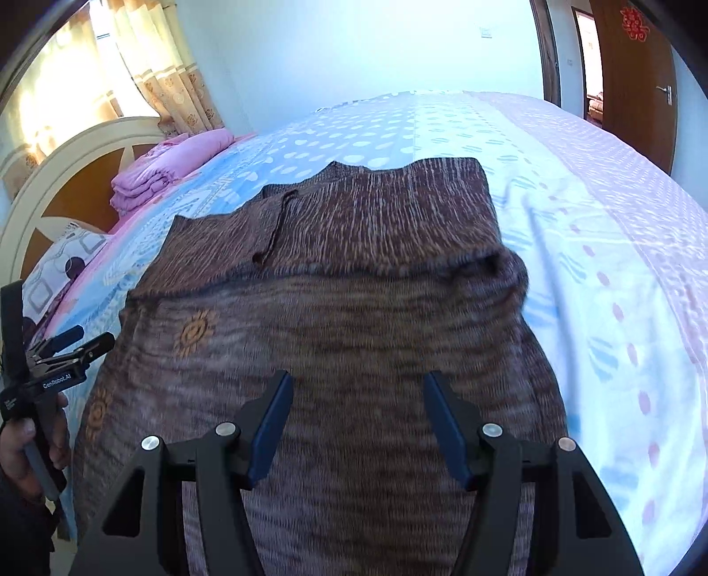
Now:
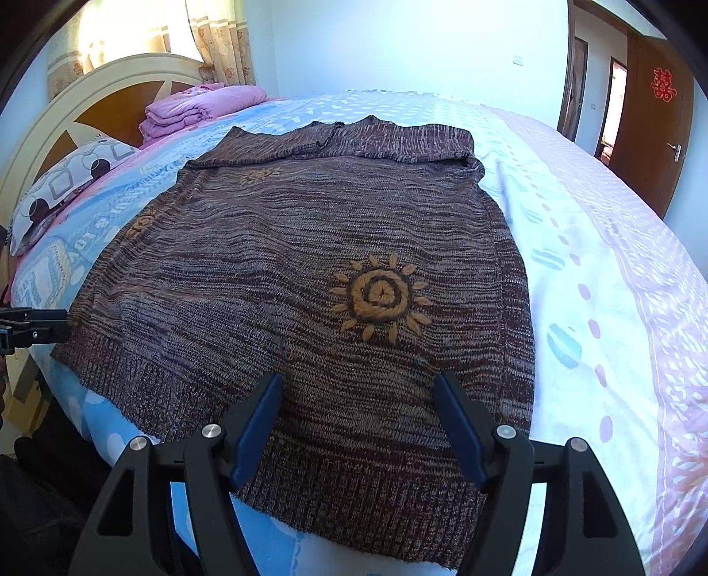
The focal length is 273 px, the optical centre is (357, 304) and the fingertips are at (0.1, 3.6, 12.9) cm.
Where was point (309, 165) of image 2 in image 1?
[248, 310]
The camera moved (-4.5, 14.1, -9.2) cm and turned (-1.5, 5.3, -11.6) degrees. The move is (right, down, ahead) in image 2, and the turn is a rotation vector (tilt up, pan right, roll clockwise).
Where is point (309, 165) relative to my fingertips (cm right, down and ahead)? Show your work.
Same point in image 1: (248, 310)
Lens distortion: too large to triangulate
Depth ≈ 27.7 cm
Right of the camera ≈ -5.4 cm
Down from the camera ≈ -15.8 cm
From the fingertips = (right, down, depth) - fingertips = (-5.4, -15.8, 27.7) - (0.1, 3.6, 12.9) = (-5.5, -19.4, 14.8) cm
Would closing now pinch that exact spot? no
